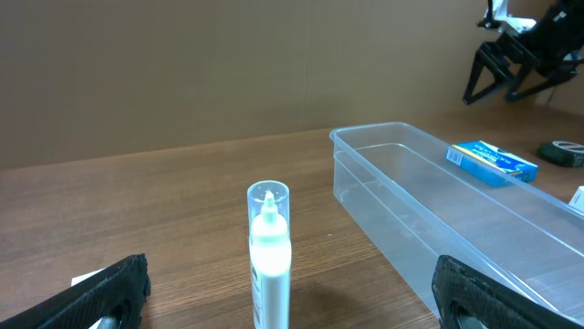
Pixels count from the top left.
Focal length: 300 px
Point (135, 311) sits 8.8 cm from the camera.
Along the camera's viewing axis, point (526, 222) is 29.7 cm out.
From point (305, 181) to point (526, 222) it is 29.0 cm.
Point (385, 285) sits 30.8 cm from the camera.
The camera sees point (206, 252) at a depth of 34.4 cm.
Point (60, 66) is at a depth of 46.6 cm.
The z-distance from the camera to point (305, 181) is 48.7 cm.
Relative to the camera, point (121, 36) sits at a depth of 47.5 cm.
